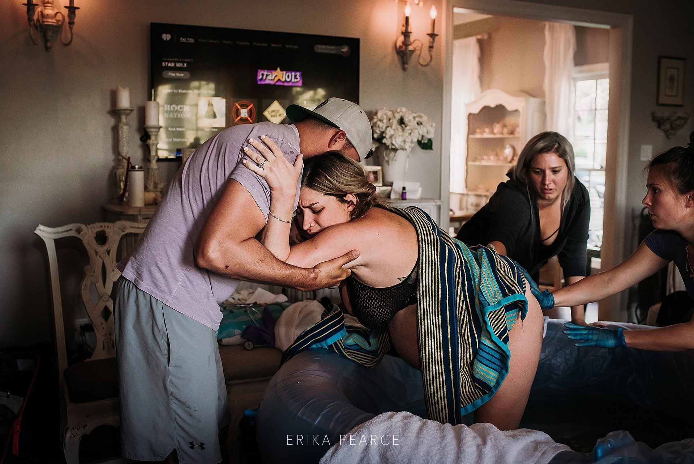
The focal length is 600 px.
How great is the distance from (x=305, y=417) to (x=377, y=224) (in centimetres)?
53

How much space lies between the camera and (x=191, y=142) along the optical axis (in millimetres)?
3363

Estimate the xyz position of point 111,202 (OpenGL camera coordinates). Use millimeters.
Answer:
(-1271, 157, -3230)

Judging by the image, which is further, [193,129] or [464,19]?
[464,19]

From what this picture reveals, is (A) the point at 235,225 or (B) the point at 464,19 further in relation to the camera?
(B) the point at 464,19

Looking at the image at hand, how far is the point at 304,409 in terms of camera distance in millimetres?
1488

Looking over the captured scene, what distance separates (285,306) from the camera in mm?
3043

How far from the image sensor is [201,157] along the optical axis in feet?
4.97

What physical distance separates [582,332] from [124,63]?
8.70 feet

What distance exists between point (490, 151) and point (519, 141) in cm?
46

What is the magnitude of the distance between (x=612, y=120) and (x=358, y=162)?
3592 mm

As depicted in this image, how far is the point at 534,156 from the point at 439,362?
4.06 ft

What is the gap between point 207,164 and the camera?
4.90 ft

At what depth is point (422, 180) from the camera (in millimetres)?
4004

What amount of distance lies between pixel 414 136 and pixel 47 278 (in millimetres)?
2237

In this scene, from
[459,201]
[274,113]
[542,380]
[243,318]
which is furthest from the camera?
[459,201]

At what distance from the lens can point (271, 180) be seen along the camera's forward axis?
4.62 feet

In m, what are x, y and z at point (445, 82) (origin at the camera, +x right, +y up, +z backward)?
(0.65, 0.99, -3.97)

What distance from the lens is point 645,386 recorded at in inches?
88.0

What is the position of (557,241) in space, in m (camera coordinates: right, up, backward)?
(0.95, -0.04, -2.70)

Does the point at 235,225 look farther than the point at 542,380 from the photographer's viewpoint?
No

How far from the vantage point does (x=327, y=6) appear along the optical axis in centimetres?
366

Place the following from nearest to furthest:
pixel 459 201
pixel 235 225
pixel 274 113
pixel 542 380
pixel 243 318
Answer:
pixel 235 225, pixel 542 380, pixel 243 318, pixel 274 113, pixel 459 201
